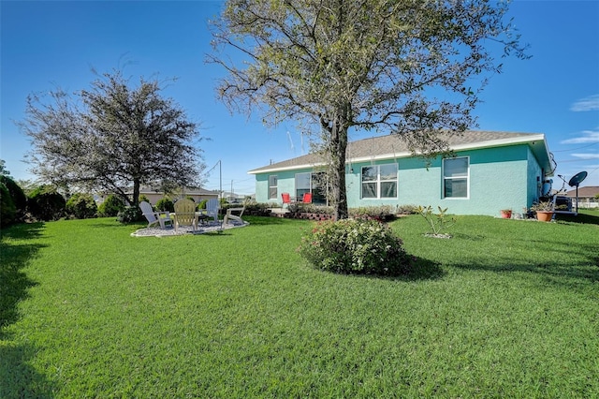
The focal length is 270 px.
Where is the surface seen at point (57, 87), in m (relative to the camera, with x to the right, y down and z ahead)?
(-10.75, -4.97, 12.13)

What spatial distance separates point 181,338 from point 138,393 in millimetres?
726

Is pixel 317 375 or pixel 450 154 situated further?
pixel 450 154

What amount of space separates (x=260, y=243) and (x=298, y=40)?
4908 millimetres

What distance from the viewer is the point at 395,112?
5.83 meters

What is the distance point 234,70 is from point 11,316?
229 inches

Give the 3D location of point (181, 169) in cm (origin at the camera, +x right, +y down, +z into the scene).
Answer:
(-578, -144, 1334)

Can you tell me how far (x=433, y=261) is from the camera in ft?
18.6

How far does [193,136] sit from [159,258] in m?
9.39

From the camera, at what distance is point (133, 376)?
226 centimetres

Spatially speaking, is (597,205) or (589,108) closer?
(589,108)

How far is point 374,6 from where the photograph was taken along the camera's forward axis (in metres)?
4.61

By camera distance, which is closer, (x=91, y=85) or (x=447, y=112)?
(x=447, y=112)

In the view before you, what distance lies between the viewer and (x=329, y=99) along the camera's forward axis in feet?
16.1

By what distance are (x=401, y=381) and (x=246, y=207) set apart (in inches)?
612

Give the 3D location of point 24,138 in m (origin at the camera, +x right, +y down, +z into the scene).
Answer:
(-11.79, -2.63, 11.72)

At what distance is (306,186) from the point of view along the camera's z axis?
17922 millimetres

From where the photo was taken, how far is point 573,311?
3473mm

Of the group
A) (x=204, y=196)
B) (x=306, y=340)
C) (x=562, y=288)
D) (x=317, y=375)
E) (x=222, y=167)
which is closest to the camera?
(x=317, y=375)

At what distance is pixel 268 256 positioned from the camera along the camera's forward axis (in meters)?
6.05

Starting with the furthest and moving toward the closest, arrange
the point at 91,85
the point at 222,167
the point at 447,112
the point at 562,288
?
the point at 222,167 > the point at 91,85 > the point at 447,112 > the point at 562,288

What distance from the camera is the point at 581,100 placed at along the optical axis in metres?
13.6

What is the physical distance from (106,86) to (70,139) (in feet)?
8.99
